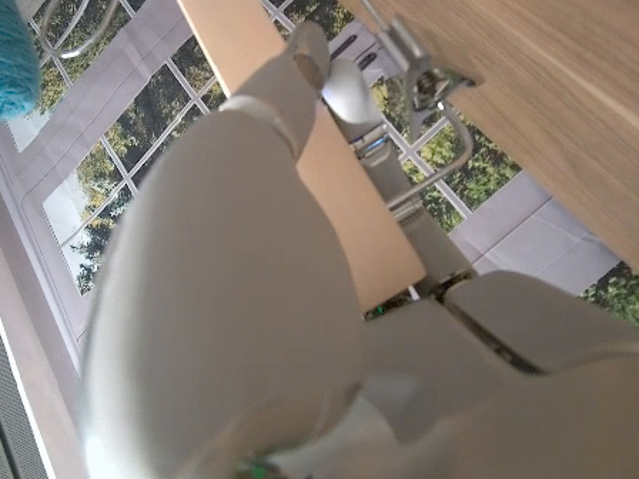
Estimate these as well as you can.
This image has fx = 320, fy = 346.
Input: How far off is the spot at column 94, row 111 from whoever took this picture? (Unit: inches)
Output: 24.5 in.
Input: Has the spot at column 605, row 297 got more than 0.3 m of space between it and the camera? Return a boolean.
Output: True
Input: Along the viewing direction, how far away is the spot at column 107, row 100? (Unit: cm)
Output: 61.9 cm.
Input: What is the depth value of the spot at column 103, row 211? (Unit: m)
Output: 0.588 m.
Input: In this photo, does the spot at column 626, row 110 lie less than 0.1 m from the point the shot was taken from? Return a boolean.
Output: False
